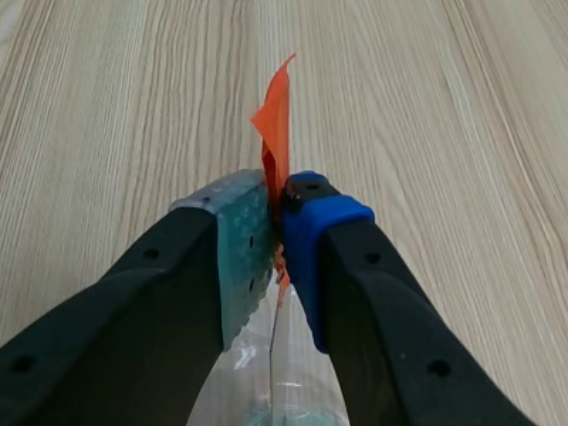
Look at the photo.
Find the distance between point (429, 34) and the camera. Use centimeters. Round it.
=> About 43 centimeters
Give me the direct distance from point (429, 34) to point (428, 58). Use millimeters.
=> About 29 millimeters
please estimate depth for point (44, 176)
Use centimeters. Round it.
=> About 33 centimeters
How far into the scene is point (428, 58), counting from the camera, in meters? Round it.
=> About 0.41 meters
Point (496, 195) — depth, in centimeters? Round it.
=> About 34 centimeters
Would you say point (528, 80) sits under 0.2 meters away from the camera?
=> No
